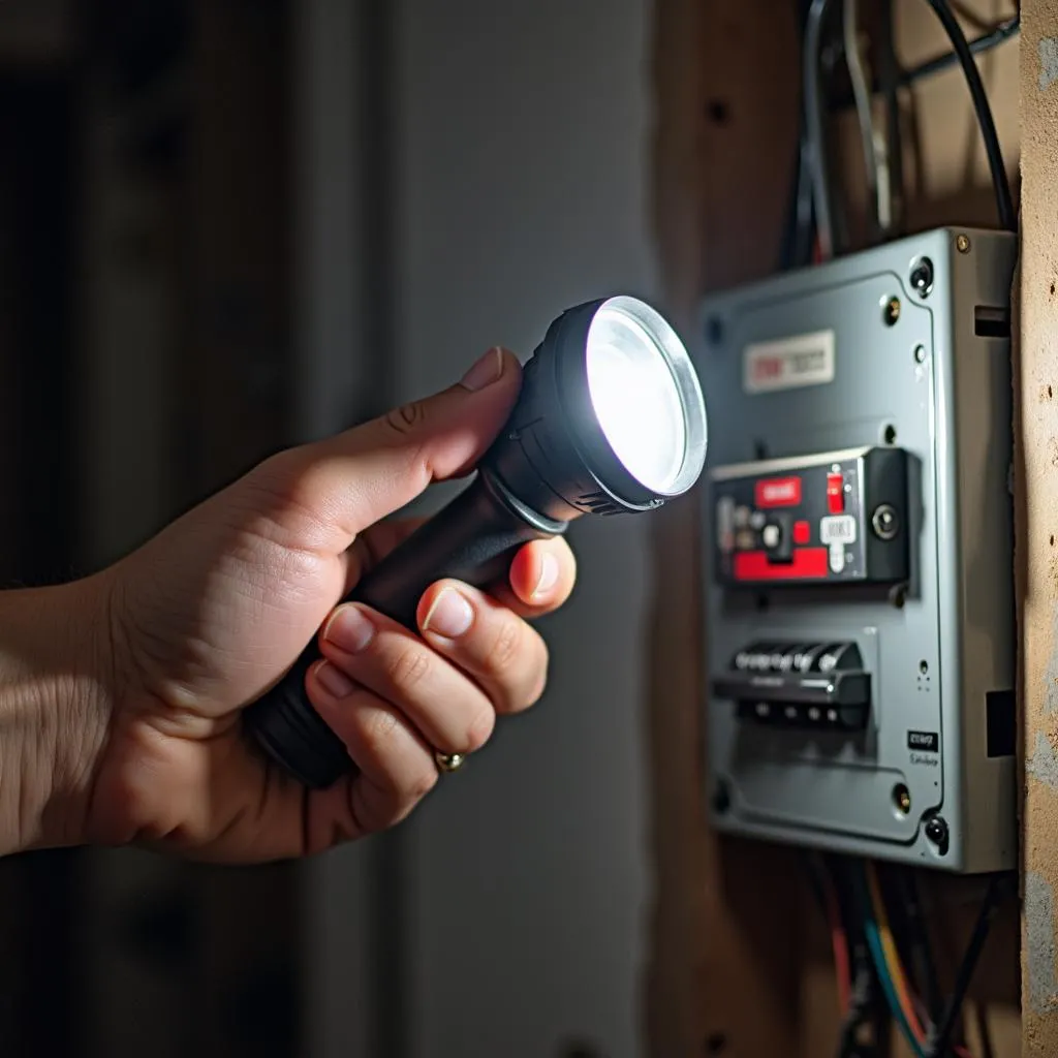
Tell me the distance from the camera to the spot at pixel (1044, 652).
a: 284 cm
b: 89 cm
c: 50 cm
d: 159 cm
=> c
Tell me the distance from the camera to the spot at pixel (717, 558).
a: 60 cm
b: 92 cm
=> a
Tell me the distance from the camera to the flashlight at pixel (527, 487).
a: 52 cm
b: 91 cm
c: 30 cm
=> a
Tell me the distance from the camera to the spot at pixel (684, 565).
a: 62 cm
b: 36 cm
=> a
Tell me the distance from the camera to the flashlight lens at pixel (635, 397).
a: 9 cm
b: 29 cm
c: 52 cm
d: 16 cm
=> c
